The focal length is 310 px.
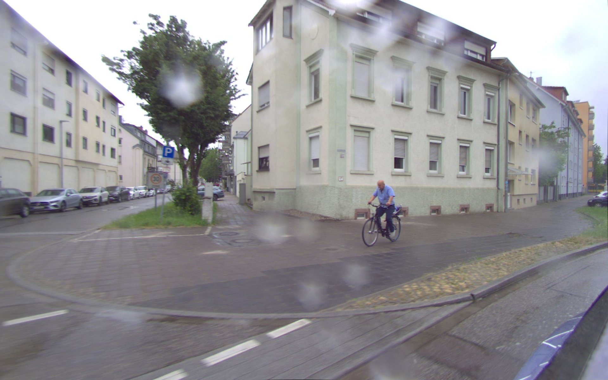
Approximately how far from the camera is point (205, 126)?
14590mm

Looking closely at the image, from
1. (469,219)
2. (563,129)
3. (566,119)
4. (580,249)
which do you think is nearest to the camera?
(580,249)

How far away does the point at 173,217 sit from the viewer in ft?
39.6

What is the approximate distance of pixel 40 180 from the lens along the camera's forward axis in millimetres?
24983

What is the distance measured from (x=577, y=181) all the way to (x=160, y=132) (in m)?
66.8

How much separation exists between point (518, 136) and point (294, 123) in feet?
56.0

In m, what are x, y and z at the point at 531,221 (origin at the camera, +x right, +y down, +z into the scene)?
(10.59, 1.55, 14.38)

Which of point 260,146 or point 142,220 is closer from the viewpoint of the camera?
point 142,220

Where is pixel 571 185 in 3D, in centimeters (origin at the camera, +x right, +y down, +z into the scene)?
(4192, -12, 4852)

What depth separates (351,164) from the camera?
14441mm

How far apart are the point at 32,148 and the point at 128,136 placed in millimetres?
35013

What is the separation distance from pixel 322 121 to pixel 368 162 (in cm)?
292

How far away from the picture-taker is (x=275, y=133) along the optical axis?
16.5 metres

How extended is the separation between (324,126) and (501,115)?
43.2ft

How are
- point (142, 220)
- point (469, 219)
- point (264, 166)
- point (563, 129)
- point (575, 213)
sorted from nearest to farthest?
point (142, 220)
point (469, 219)
point (264, 166)
point (575, 213)
point (563, 129)

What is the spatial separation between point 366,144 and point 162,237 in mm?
9939

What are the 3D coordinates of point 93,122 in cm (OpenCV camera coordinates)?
(-2260, -674, 3448)

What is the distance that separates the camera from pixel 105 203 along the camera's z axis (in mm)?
26283

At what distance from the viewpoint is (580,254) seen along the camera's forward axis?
7.20 m

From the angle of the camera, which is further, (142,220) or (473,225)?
(473,225)

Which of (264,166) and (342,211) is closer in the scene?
(342,211)

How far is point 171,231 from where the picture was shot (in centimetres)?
992

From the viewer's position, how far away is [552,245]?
7.82 meters
